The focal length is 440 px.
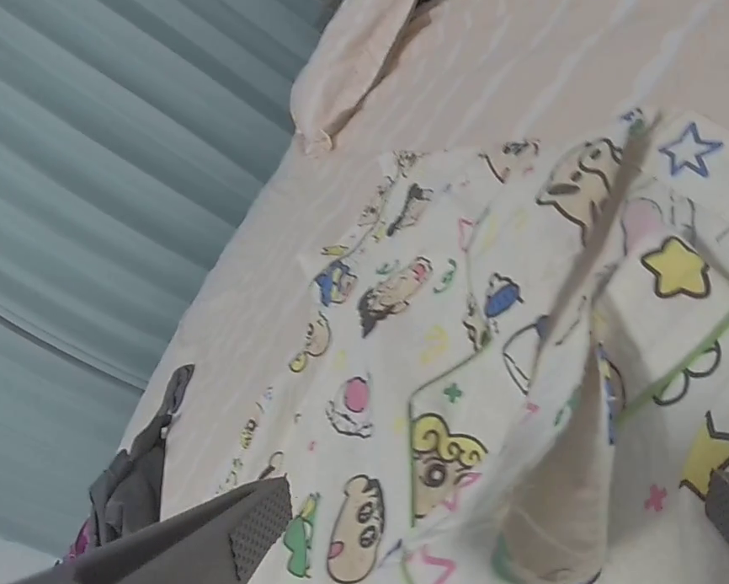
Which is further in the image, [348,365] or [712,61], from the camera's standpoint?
[348,365]

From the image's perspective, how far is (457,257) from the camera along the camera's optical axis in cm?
23.1

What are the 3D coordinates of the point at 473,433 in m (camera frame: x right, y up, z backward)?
(0.041, -0.056, -0.164)

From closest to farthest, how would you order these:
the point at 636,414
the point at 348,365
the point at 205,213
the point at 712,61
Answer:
the point at 636,414 < the point at 712,61 < the point at 348,365 < the point at 205,213

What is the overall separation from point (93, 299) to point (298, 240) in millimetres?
1518

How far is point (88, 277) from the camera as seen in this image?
65.24 inches

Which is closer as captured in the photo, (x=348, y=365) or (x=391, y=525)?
(x=391, y=525)

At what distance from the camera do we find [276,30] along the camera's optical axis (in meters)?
1.44

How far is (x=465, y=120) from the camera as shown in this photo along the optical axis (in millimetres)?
328

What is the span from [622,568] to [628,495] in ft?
0.07

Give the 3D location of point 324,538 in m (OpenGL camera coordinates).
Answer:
(-0.025, -0.123, -0.209)

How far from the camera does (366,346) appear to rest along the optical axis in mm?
266

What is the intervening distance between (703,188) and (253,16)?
166.7 cm

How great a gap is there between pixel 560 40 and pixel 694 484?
1.012ft

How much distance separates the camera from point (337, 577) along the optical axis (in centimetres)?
18.5

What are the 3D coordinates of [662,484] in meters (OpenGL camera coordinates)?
(0.080, -0.056, -0.097)

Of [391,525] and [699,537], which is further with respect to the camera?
[391,525]

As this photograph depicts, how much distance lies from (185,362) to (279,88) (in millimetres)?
1056

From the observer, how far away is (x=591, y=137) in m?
0.16

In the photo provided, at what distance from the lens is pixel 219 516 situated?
78mm

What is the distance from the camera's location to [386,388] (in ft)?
0.74

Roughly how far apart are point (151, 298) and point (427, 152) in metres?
1.67

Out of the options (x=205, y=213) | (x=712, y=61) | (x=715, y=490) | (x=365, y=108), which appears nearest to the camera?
(x=715, y=490)
